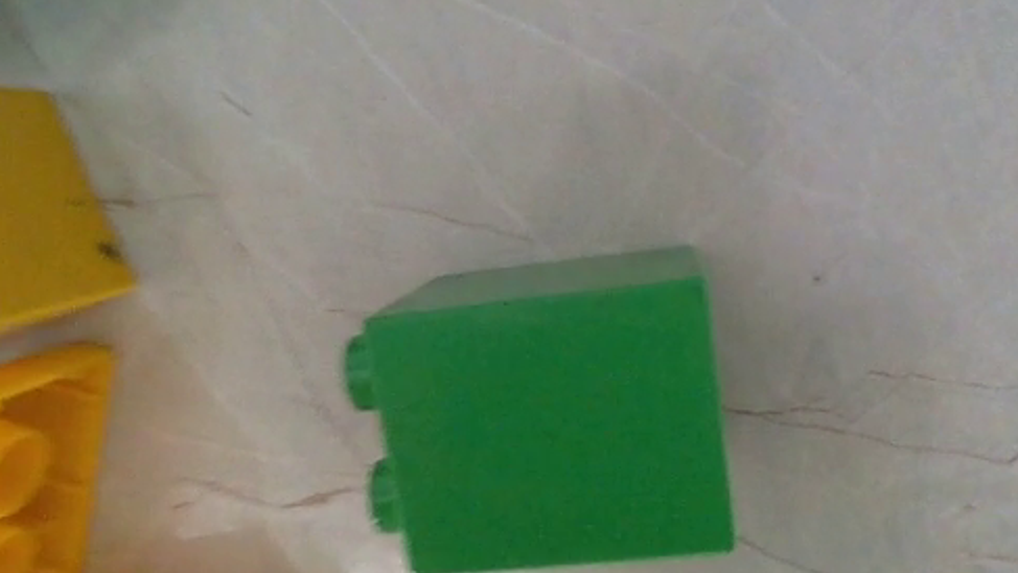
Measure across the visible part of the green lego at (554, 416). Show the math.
Real span ≈ 3.7 cm
Opposite edges: (384, 436), (717, 397)
Apparent span = √((717 − 384)² + (436 − 397)²) = 335 px
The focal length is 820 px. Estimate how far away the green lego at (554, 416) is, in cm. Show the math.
Distance = focal length × real span / apparent span = 820 × 3.7 / 335 = 9.1 cm
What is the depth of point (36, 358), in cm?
11.9
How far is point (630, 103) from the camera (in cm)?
11.3
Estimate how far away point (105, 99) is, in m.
0.120
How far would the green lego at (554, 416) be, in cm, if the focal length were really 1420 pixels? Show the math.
Distance = focal length × real span / apparent span = 1420 × 3.7 / 335 = 15.7 cm
